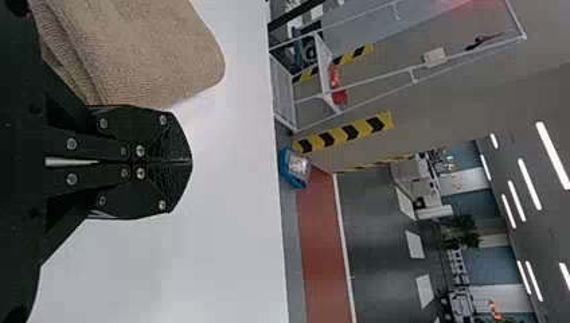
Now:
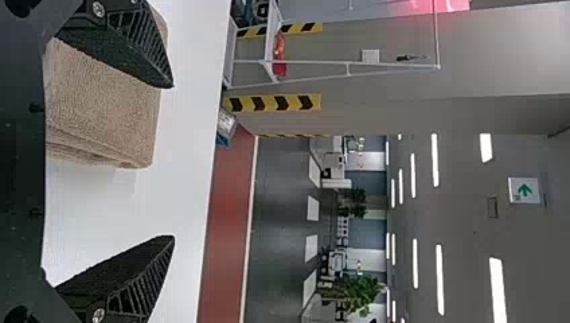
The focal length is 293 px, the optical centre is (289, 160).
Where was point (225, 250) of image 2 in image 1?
[327, 303]
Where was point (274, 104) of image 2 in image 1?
[344, 135]
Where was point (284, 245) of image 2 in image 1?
[392, 291]
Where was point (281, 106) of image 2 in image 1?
[351, 135]
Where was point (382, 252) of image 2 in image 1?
[518, 286]
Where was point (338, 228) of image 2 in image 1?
[451, 263]
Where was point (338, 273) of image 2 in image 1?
[467, 319]
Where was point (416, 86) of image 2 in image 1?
[501, 69]
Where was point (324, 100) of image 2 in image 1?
[395, 116]
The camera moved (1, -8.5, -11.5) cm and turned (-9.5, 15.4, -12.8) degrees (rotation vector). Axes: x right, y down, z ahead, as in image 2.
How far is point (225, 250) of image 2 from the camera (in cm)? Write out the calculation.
In image 1: (327, 303)
Lens distortion: small
Without the rotation = (327, 303) rotated by (9.5, -15.4, 12.8) degrees = (222, 245)
Shift in y = 245 - 250 = -5 px, too small to triangulate
Depth ≈ 269.3 cm
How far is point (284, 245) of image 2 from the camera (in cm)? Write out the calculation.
In image 1: (392, 291)
Lens distortion: small
Without the rotation = (392, 291) rotated by (9.5, -15.4, 12.8) degrees = (284, 241)
Shift in y = 241 - 245 = -4 px, too small to triangulate
Depth ≈ 478.2 cm
